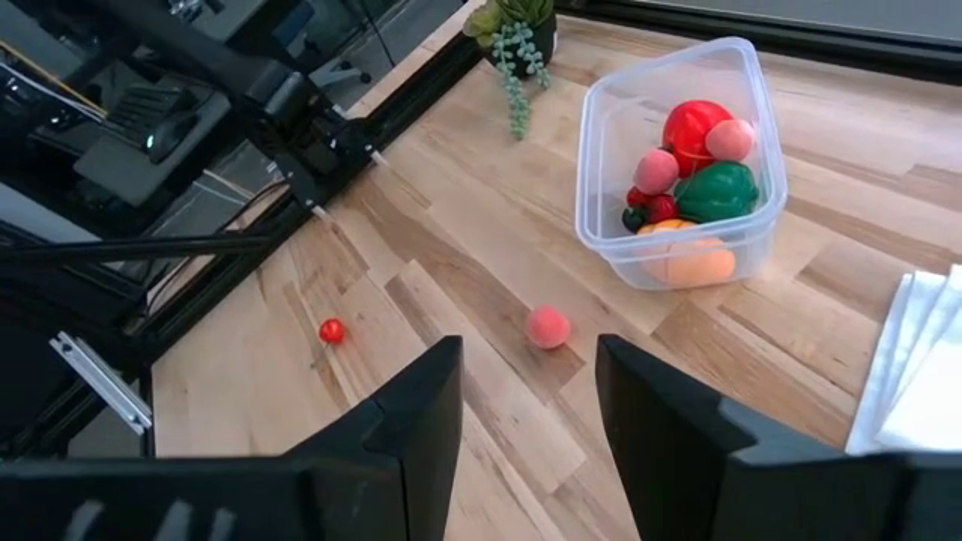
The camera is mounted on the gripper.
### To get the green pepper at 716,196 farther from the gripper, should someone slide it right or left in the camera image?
Right.

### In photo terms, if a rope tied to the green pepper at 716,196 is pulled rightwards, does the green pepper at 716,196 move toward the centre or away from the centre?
Away from the centre.

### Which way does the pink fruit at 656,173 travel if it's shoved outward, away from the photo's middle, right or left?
Right.

